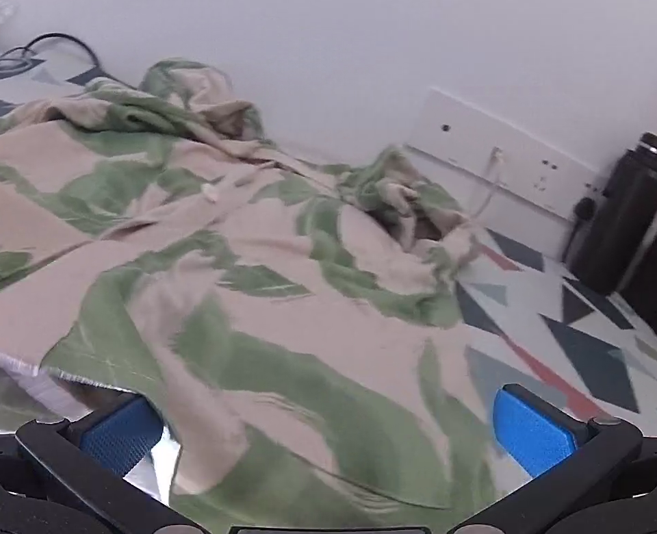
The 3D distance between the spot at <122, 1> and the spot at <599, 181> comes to 0.78 m.
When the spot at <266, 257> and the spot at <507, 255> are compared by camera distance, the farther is the spot at <507, 255>.
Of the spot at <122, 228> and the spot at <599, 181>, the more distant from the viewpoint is the spot at <599, 181>.
